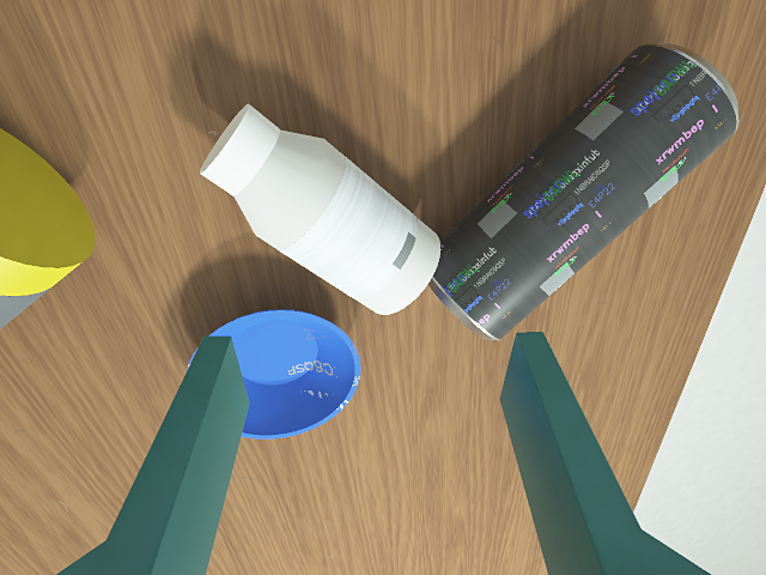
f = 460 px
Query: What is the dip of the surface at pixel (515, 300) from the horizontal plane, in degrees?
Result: 2°
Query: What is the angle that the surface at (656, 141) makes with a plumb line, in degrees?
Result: 65°
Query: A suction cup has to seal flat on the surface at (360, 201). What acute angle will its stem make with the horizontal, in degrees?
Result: 46°
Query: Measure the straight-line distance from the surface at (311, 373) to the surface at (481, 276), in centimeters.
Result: 11.3 centimeters
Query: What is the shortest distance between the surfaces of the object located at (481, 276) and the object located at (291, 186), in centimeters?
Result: 0.6 centimeters
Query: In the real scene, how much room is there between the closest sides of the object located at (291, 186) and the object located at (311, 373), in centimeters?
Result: 1.7 centimeters
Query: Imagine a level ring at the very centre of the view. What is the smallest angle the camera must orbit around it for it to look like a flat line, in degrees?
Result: 55°
